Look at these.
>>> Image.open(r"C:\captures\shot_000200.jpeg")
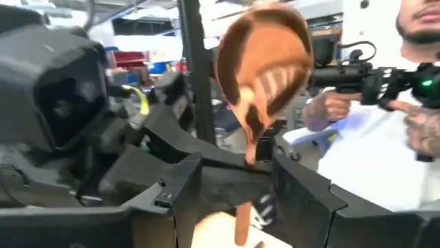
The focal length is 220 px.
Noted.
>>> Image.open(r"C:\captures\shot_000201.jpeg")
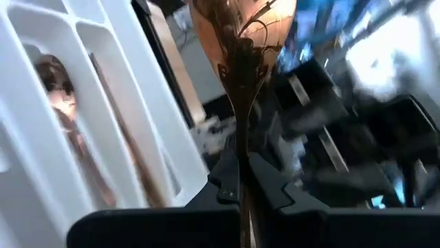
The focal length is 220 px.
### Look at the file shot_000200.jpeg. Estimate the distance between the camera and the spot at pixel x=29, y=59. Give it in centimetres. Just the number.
9.7

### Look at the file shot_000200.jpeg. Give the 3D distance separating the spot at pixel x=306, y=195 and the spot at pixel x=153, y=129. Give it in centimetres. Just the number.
9.4

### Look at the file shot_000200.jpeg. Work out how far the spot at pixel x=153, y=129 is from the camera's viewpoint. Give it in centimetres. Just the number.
13.4

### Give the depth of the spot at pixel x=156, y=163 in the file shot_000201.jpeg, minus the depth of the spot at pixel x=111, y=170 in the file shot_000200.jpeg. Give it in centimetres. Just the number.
19.7

